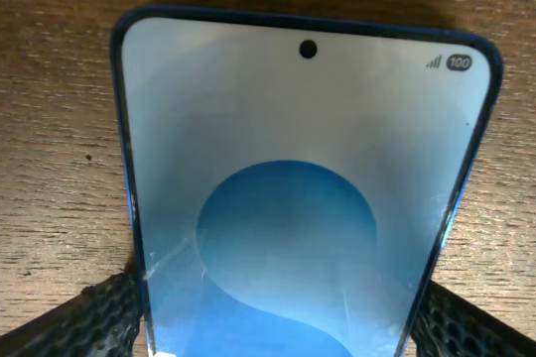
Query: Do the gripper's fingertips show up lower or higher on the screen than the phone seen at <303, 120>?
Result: lower
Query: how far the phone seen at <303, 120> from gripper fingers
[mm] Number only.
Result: 55
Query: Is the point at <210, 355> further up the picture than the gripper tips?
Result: no
